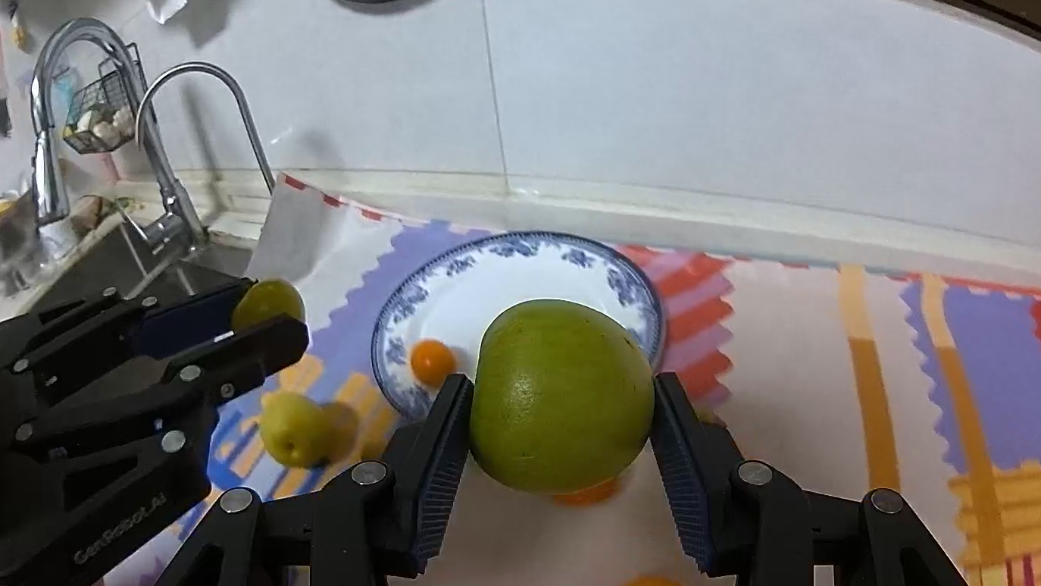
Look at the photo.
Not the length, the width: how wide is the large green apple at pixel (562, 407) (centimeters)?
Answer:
4.0
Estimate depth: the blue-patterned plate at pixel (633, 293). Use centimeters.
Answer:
35.1
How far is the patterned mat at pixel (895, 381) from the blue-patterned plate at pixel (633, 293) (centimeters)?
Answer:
21.5
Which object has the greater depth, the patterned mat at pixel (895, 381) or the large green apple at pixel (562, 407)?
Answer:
patterned mat
